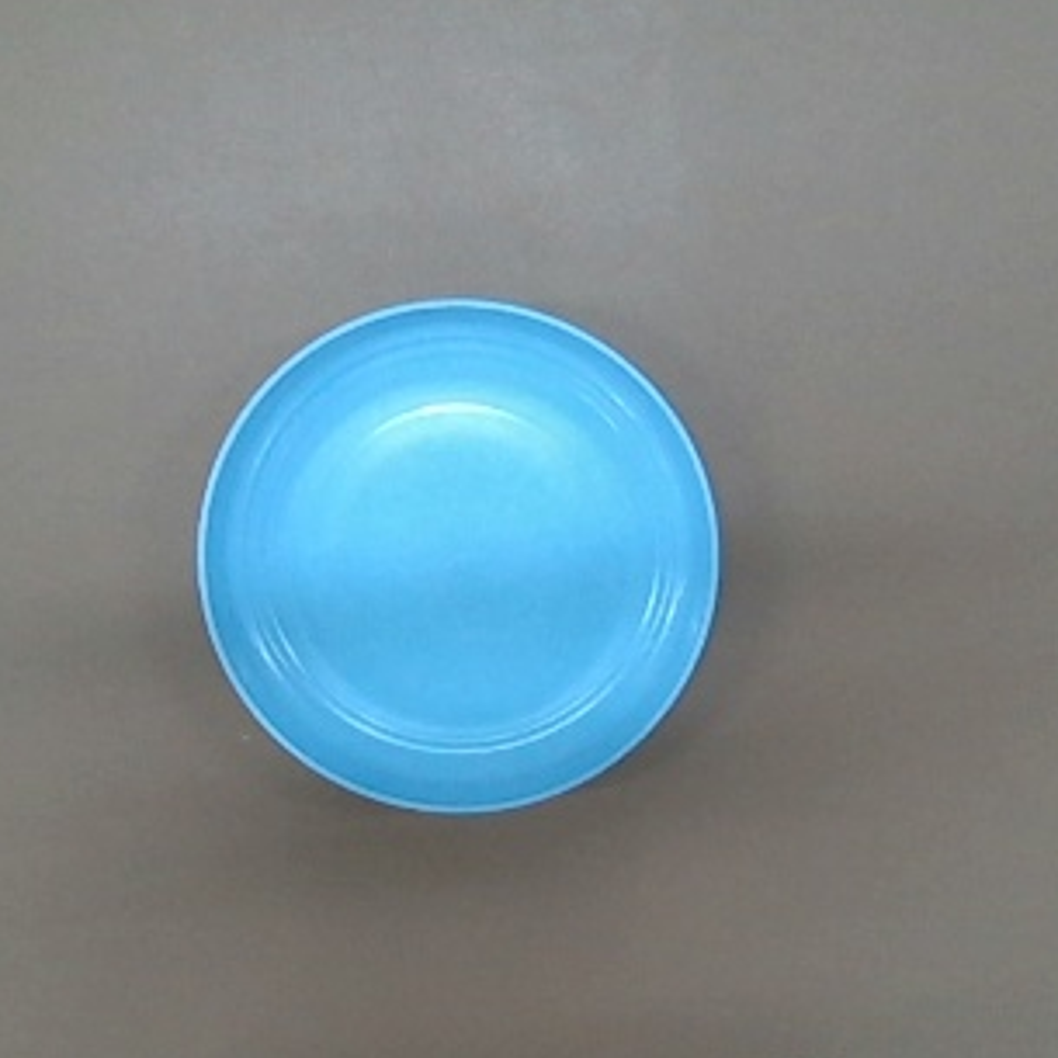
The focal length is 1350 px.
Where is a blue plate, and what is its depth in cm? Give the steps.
Position in the image: (463, 535)
Edge pixels: (199, 556), (716, 556)
Span in pixels = 716 - 199 = 517 px
Physical span ≈ 19.5 cm
Distance from the camera = focal length · physical span / span in pixels = 1350 · 19.5 / 517 = 50.9 cm
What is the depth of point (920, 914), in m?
0.56
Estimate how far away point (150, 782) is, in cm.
54.7
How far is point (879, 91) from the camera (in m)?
0.50
